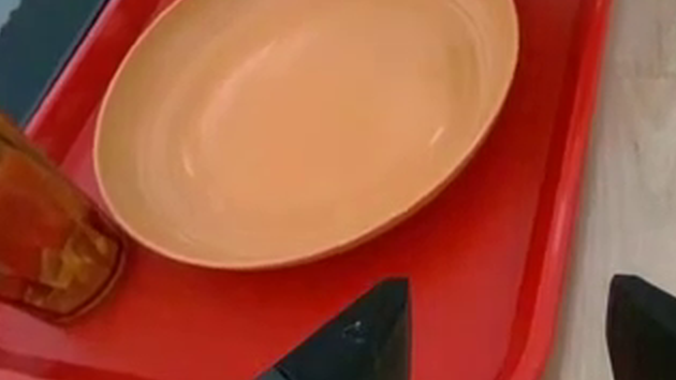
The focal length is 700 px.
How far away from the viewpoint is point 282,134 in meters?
0.424

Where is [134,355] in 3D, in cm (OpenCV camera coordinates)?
(-10.3, 8.5, 37.6)

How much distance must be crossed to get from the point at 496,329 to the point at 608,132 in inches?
4.73

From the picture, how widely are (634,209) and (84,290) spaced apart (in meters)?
0.286

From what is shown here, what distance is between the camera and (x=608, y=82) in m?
0.358

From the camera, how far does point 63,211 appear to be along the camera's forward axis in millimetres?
371

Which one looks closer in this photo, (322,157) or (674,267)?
(674,267)

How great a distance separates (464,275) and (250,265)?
100 mm

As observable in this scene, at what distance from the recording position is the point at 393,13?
1.430 feet

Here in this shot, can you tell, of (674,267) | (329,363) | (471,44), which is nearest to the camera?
(329,363)

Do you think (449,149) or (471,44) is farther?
(471,44)

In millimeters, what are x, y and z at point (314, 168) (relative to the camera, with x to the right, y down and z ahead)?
(-12, -12, 398)

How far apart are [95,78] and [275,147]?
16.4 centimetres

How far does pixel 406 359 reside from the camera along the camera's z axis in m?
0.096

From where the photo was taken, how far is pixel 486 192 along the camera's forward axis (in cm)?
34.8

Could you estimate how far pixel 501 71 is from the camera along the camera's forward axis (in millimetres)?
349

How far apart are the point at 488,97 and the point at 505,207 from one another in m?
0.057

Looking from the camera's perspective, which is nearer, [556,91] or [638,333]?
[638,333]

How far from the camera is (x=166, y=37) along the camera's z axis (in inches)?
18.31

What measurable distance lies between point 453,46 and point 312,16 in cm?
11.0

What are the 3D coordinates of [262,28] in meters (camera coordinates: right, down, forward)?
(-0.047, -0.106, 0.470)

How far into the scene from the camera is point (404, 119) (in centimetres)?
39.3

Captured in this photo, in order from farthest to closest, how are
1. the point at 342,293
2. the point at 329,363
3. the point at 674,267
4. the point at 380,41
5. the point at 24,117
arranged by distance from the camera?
the point at 24,117 > the point at 380,41 > the point at 342,293 > the point at 674,267 > the point at 329,363
